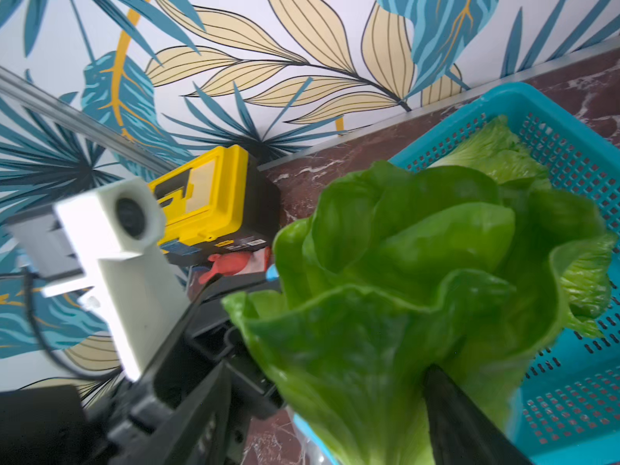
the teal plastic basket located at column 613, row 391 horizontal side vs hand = right
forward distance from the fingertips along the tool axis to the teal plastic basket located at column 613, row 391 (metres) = 0.10
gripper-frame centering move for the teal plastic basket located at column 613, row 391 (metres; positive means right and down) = (0.29, 0.16)
